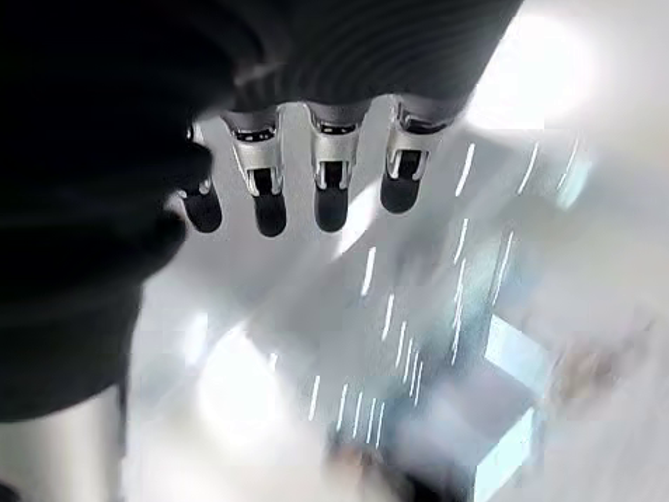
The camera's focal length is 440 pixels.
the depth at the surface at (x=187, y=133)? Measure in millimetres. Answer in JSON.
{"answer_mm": 61}
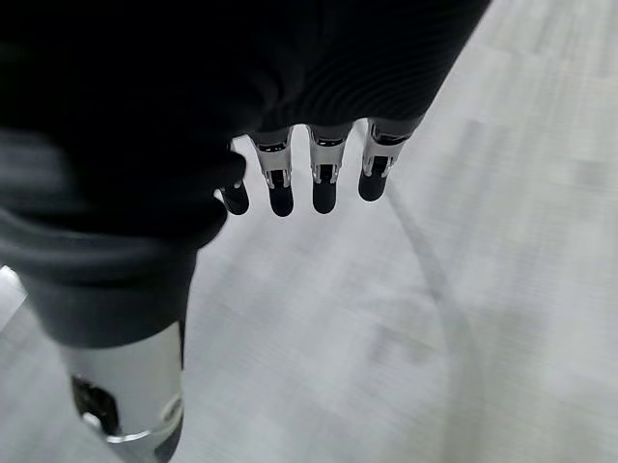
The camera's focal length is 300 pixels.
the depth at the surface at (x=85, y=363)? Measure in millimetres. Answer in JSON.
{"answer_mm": 67}
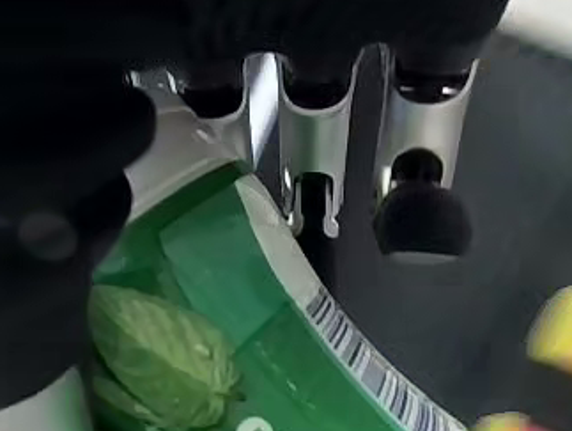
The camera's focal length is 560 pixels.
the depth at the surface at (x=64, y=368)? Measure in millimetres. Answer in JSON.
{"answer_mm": 72}
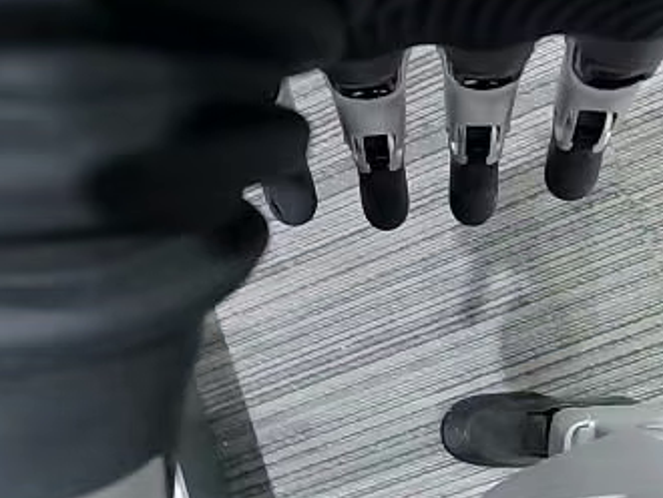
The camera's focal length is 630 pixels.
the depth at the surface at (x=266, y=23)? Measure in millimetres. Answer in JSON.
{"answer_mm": 64}
